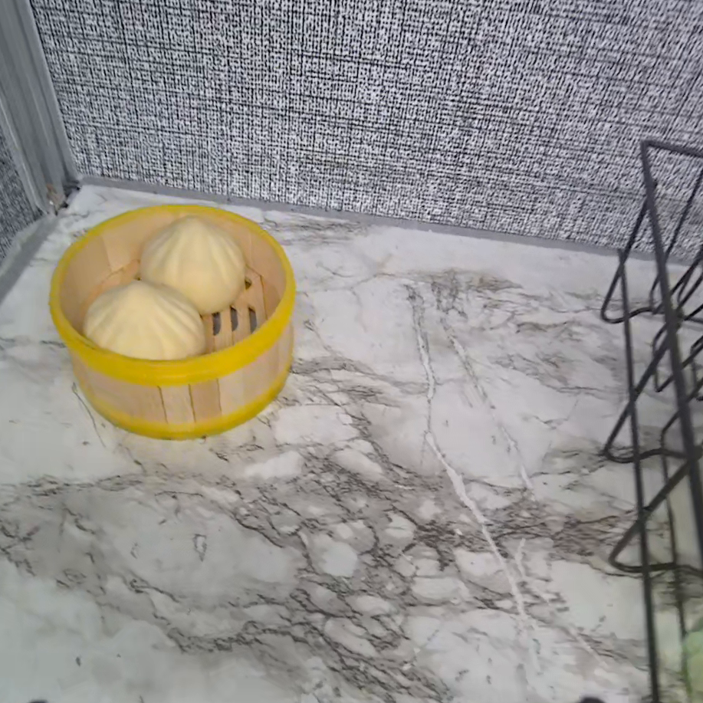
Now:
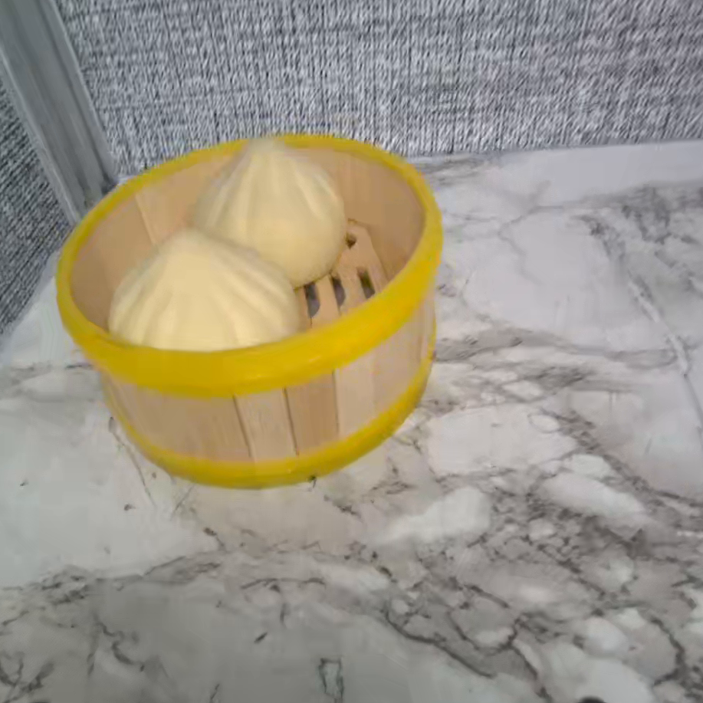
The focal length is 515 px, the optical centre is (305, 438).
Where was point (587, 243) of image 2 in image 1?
[403, 305]
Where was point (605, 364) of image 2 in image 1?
[388, 388]
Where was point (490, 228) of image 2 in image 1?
[347, 283]
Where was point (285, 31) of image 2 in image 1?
[223, 100]
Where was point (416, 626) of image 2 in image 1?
[249, 521]
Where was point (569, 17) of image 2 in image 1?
[423, 137]
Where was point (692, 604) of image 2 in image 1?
[390, 520]
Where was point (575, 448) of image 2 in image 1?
[357, 435]
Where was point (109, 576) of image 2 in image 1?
[72, 483]
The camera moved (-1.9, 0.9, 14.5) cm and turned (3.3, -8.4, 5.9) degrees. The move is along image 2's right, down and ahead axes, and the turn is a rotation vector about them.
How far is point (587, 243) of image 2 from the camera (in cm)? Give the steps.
Match in image 1: (403, 305)
Lens distortion: small, but non-square pixels can throw off triangulation
Depth by eye ≈ 28.7 cm
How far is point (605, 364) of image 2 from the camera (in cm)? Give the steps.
Match in image 1: (388, 388)
Lens distortion: small
Without the rotation = (388, 388) rotated by (-3.3, 8.4, -5.9) degrees = (463, 404)
Shift in x = 463 − 605 = -142 px
Pixels from centre = 463 − 305 = 158 px
Depth = (focal length × move right − pixels from centre × move ahead) / shift = (515 × (-1.9) − 158 × 14.5) / (-142) = (-978.5 − 2291) / (-142) = -3269.5 / (-142) = 23.0 cm
